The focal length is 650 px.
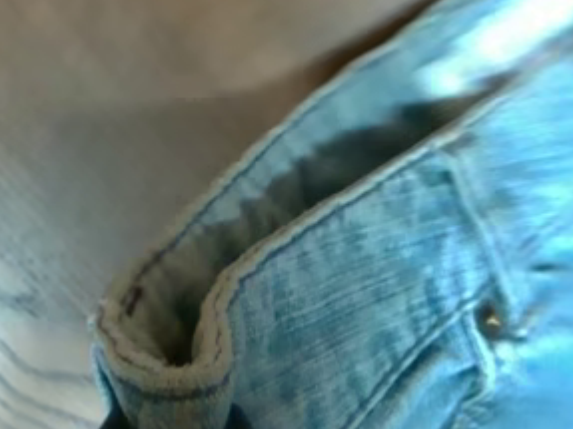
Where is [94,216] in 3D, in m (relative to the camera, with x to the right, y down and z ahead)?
(-0.059, 0.001, 0.194)

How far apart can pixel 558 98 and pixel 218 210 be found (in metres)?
0.099

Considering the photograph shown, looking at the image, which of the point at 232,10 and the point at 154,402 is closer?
the point at 154,402

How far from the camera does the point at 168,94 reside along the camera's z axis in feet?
0.612

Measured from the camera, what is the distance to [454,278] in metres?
0.209

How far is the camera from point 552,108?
0.194m

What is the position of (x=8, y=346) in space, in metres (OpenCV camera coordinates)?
(-0.091, 0.044, 0.202)

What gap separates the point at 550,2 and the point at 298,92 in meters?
0.071

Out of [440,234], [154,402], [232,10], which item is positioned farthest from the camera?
[440,234]

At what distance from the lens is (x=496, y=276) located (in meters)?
0.210

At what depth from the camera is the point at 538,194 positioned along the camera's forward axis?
0.201 metres

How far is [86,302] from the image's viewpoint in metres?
0.201

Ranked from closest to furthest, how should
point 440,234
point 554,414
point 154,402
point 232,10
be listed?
point 154,402
point 232,10
point 440,234
point 554,414

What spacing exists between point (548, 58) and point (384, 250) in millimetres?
69

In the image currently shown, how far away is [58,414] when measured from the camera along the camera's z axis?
21.0 centimetres

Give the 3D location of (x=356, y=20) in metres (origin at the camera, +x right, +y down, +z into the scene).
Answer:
(0.019, -0.054, 0.186)

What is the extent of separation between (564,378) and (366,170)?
0.322 ft

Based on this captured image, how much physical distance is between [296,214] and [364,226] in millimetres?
20

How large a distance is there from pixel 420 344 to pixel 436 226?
0.128ft

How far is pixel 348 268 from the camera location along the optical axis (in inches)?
7.78

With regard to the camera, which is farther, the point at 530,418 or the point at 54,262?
the point at 530,418

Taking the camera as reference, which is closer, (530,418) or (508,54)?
(508,54)

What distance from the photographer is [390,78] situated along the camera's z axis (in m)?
0.190
